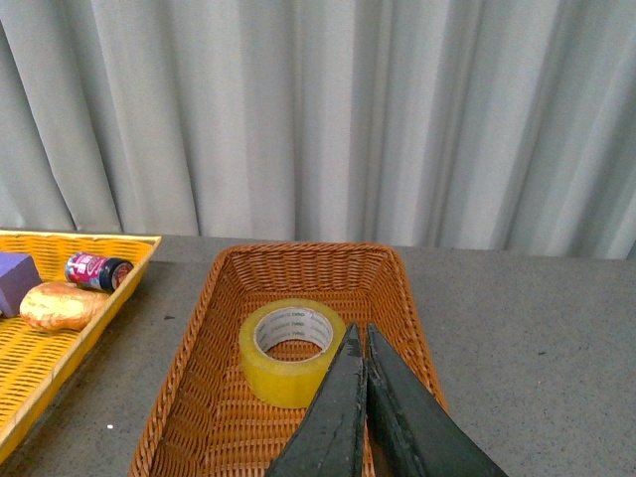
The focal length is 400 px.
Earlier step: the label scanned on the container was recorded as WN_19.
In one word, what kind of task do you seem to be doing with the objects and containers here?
Sorting

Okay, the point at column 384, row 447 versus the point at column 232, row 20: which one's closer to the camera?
The point at column 384, row 447

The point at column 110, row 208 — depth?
Around 26.9 inches

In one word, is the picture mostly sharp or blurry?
Sharp

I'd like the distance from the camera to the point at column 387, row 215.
Around 27.2 inches

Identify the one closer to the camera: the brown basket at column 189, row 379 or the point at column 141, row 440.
The point at column 141, row 440

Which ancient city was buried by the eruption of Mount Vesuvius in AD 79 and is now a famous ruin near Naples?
The city was Pompeii.

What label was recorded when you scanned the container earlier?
The recorded label was WN_19.

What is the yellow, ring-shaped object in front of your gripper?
A roll of tape

